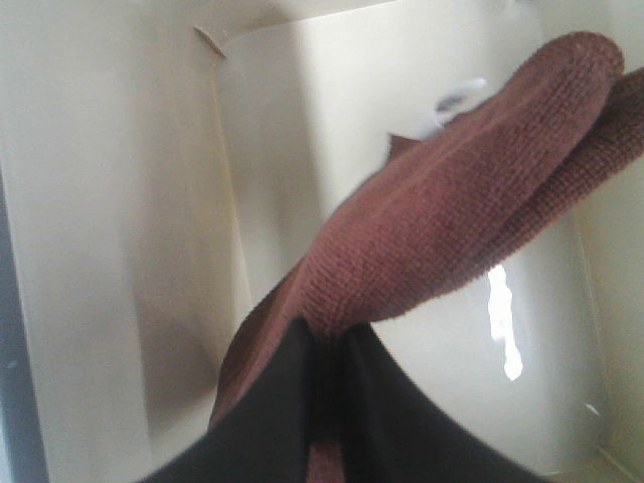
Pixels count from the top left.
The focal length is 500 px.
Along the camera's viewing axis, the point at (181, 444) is 22.4 cm out.
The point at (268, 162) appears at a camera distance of 33.1 cm.
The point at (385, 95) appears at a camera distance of 32.4 cm.
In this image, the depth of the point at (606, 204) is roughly 28.2 cm.
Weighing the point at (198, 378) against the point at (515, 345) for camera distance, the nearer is the point at (198, 378).
